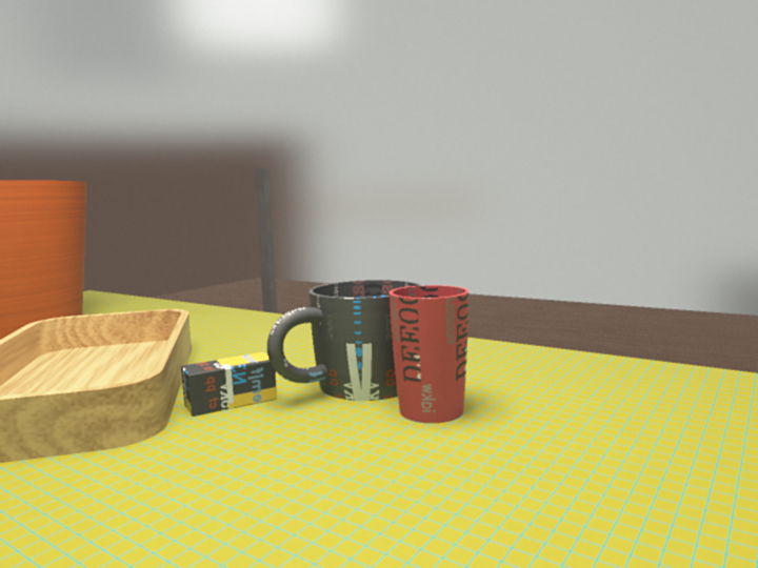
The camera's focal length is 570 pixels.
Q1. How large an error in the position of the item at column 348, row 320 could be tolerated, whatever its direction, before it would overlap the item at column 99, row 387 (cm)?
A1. 6 centimetres

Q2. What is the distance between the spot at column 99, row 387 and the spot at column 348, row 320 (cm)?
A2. 14 centimetres

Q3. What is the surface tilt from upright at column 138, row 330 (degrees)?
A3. 0 deg

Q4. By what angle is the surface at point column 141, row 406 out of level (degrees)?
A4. 90 deg

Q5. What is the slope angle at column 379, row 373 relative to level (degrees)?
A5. 84 deg

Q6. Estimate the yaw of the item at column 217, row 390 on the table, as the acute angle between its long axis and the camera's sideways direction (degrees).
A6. 29 deg

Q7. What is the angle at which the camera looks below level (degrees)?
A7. 9 deg

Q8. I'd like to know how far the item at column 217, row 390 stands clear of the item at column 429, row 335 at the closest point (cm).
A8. 8 centimetres

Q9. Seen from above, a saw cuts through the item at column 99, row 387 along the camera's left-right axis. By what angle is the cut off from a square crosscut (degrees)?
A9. 13 deg

